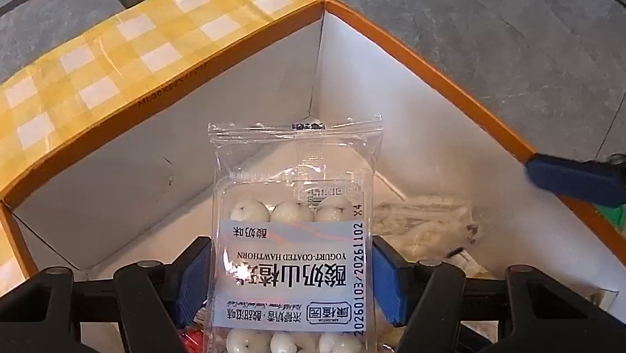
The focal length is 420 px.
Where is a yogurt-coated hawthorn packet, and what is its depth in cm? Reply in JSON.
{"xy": [291, 243], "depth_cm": 13.5}
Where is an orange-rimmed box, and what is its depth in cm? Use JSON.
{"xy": [432, 77], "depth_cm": 21.8}
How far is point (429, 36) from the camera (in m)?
1.013
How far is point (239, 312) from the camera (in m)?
0.126
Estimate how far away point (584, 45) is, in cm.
107.3
